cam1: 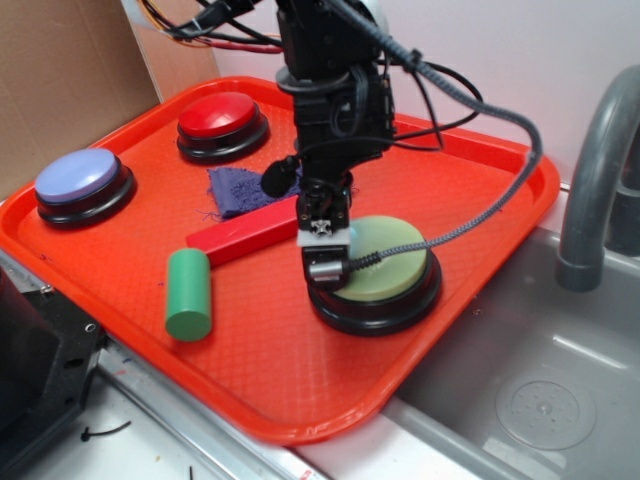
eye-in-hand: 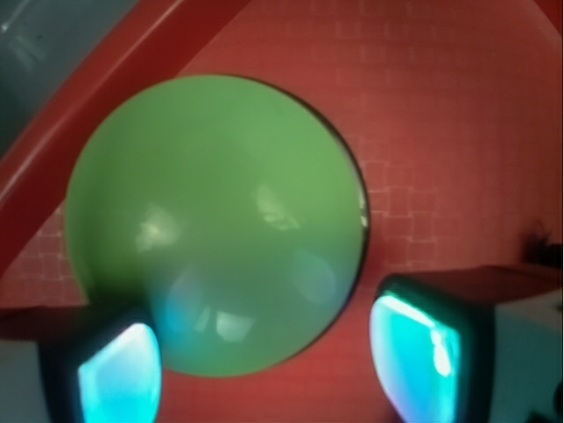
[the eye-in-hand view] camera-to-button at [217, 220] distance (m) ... 0.062
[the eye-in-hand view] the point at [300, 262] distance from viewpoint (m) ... 0.062
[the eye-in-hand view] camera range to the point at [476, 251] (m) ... 0.093
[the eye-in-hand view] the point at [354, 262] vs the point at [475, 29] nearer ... point at [354, 262]
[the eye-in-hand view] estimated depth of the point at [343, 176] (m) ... 0.062
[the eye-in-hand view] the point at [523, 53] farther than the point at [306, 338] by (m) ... 0.028
